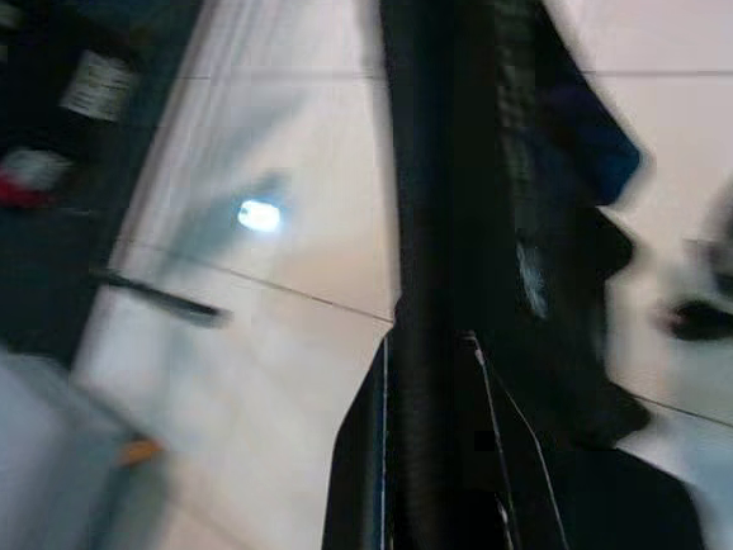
[request] What is the distance between the camera and the point at (534, 455)?
A) 12.7 centimetres
B) 7.5 centimetres
[reply] B) 7.5 centimetres
[request] What is the distance between the camera and the point at (502, 417)?
A) 8.1 centimetres
B) 5.2 centimetres
[reply] A) 8.1 centimetres
[request] What is the distance between the camera and the point at (356, 430)?
A) 8.0 centimetres
B) 17.4 centimetres
[reply] A) 8.0 centimetres
[request] What is the distance between the camera and the point at (429, 137)?
A) 10.5 centimetres
B) 18.3 centimetres
C) 31.8 centimetres
[reply] A) 10.5 centimetres
[request] What is the distance between the camera and the point at (416, 322)?
A) 38.8 centimetres
B) 9.0 centimetres
C) 18.7 centimetres
[reply] B) 9.0 centimetres
[request] What is the distance between the camera and the point at (422, 290)?
A) 5.4 centimetres
B) 3.2 centimetres
C) 9.2 centimetres
[reply] C) 9.2 centimetres
[request] Straight-line distance, the point at (391, 493) to the point at (356, 430)?
A) 2.6 centimetres
B) 1.2 centimetres
C) 5.5 centimetres
D) 11.9 centimetres
[reply] B) 1.2 centimetres
